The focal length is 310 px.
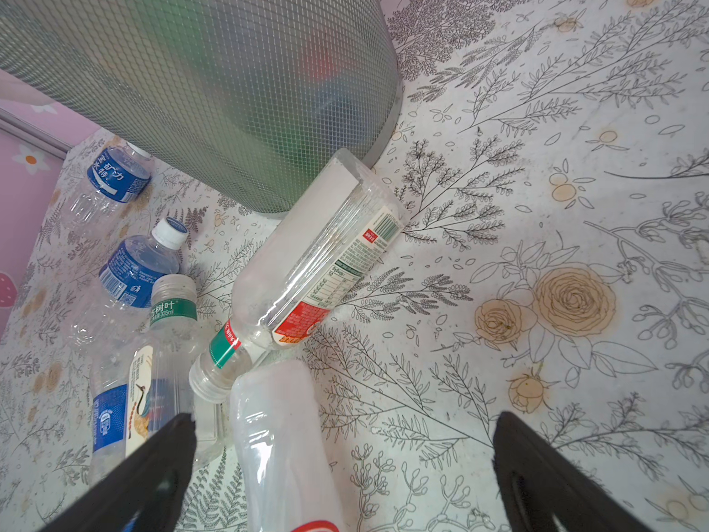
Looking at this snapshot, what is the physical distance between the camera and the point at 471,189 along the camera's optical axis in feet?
0.756

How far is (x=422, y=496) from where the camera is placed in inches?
7.46

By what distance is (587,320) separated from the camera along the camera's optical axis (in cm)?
17.8

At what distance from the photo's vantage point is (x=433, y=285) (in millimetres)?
223

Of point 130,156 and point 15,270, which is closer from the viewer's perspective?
point 130,156

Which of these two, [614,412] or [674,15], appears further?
[674,15]

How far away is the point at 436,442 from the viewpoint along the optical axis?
0.637ft

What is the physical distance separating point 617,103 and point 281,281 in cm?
24.7

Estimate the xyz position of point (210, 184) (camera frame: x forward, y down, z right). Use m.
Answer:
(0.236, -0.060, -0.113)

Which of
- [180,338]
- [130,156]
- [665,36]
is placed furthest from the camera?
[130,156]

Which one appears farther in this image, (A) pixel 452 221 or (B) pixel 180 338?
(B) pixel 180 338

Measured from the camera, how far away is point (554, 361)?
0.591 feet

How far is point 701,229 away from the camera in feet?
0.552

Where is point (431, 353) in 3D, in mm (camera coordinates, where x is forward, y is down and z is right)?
(210, 55, 51)

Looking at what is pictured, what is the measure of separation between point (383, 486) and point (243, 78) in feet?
0.801

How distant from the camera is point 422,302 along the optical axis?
0.223 m

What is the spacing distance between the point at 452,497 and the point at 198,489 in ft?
0.694

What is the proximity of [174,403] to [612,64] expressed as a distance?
0.385m

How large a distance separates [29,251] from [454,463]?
0.897 metres

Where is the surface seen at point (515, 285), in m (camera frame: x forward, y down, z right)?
(0.200, 0.011, 0.103)

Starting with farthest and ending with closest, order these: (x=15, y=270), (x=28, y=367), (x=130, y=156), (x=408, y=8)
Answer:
(x=15, y=270) → (x=28, y=367) → (x=130, y=156) → (x=408, y=8)

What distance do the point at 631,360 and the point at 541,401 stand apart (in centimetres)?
4.8

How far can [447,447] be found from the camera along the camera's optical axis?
7.52 inches
